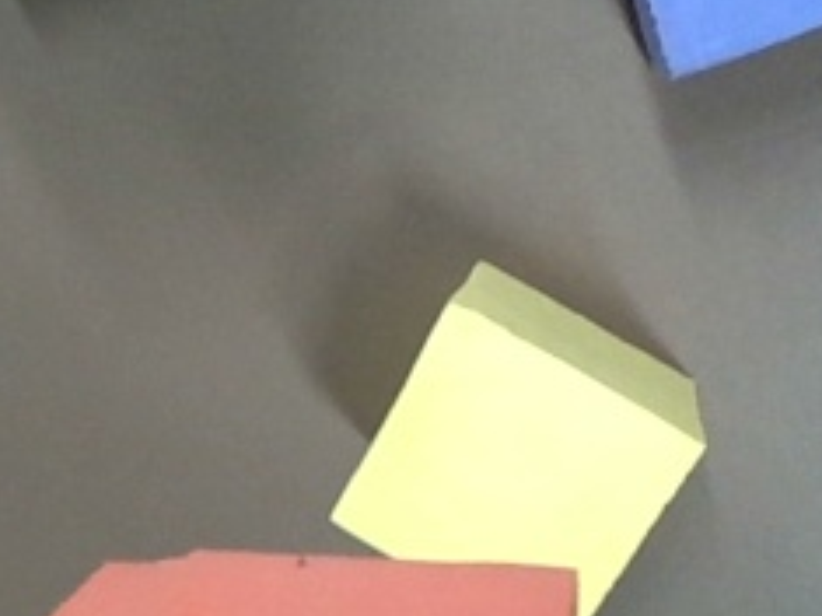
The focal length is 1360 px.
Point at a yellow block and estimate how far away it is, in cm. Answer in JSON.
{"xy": [540, 439], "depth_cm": 29.8}
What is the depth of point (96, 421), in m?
0.380
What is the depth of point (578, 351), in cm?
31.0
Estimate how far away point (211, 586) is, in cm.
17.3
